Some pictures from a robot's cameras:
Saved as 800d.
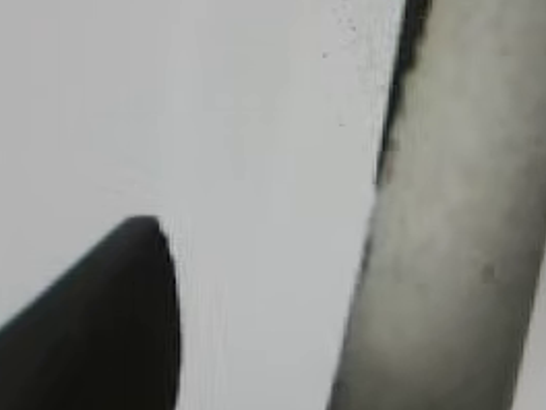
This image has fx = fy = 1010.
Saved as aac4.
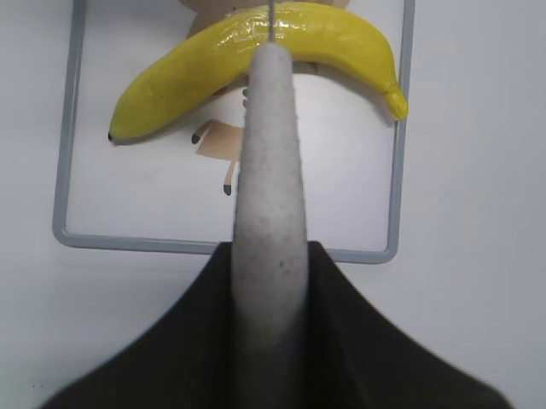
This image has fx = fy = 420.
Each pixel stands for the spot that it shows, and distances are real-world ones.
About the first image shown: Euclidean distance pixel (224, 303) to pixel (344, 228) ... 4 centimeters.
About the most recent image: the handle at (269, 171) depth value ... 10 centimeters.
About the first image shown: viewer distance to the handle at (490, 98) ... 9 centimeters.
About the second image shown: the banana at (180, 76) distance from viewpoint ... 24 centimeters.
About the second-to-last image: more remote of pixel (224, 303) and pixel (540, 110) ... Pixel (224, 303).
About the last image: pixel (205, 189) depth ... 27 centimeters.
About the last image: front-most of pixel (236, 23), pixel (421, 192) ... Pixel (236, 23).
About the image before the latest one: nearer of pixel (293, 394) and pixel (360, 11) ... Pixel (360, 11).
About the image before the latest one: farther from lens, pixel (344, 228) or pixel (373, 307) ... Pixel (344, 228).
